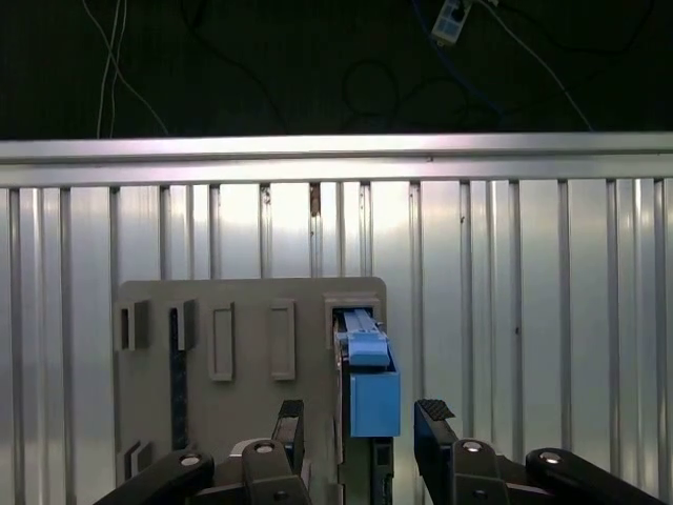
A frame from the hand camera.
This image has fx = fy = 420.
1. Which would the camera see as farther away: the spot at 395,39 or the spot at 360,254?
The spot at 395,39
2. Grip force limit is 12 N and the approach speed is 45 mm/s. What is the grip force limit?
12 N
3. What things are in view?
A black two-fingered gripper, a grey plate with slots, a blue part, a ribbed metal surface and some cables are in view.
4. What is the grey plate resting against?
A ribbed silver metal surface
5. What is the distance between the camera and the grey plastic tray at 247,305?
About 31.8 centimeters
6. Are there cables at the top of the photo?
Yes, several thin cables are visible in the dark area at the top.
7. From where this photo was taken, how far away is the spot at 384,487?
About 17.4 centimeters
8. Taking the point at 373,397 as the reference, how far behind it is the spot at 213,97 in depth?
About 94.9 centimeters
